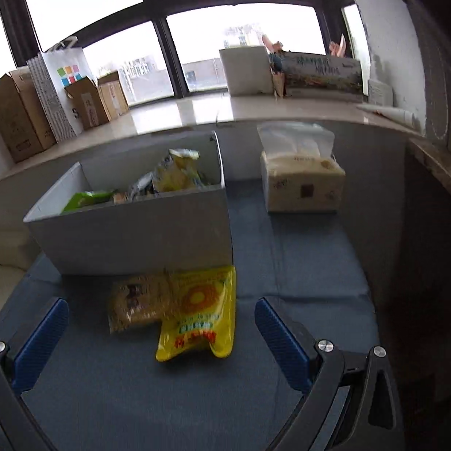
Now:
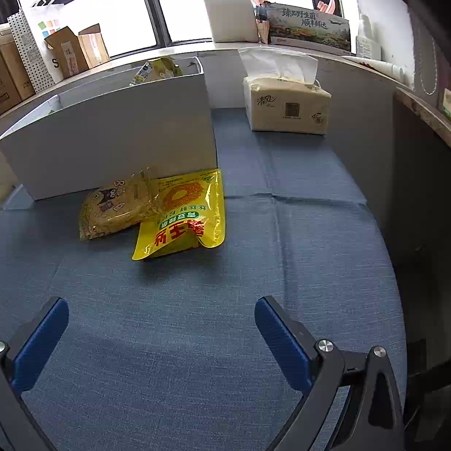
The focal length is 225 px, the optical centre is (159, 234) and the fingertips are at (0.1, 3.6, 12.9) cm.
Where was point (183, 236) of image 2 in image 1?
[199, 343]
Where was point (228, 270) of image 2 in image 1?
[235, 370]
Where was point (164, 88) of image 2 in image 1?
[185, 201]
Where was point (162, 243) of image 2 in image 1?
[181, 347]
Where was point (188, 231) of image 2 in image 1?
[203, 339]
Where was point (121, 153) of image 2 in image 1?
[145, 251]
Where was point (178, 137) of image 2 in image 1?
[198, 241]
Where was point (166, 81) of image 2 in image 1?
[188, 196]
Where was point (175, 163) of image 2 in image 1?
[193, 260]
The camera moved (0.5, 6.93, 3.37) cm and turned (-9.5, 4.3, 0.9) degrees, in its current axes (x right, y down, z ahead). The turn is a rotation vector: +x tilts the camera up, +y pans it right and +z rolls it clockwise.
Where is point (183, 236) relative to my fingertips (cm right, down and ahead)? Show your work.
Match in image 1: (199, 343)
Lens distortion: too large to triangulate
Depth by eye: about 18.2 cm
Right of the camera = (x - centre x) * depth / focal length = (183 - 159) * 18.2 / 225 = 1.9 cm
Down from the camera = (y - centre y) * depth / focal length = (236 - 234) * 18.2 / 225 = 0.2 cm
Offset = (right, down, depth) - fingertips = (1.9, 0.2, 18.2) - (0.1, 3.6, 12.9) = (1.8, -3.4, 5.3) cm
Between the fingers? no
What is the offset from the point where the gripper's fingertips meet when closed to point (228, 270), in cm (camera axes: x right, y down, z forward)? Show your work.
Match in image 1: (235, 370)
Lens distortion: too large to triangulate
Depth by eye: about 17.2 cm
Right of the camera: about 5.5 cm
Down from the camera: about 2.9 cm
Offset = (right, down, depth) - fingertips = (5.5, 2.9, 17.2) - (0.1, 3.6, 12.9) = (5.4, -0.7, 4.3) cm
Between the fingers? no
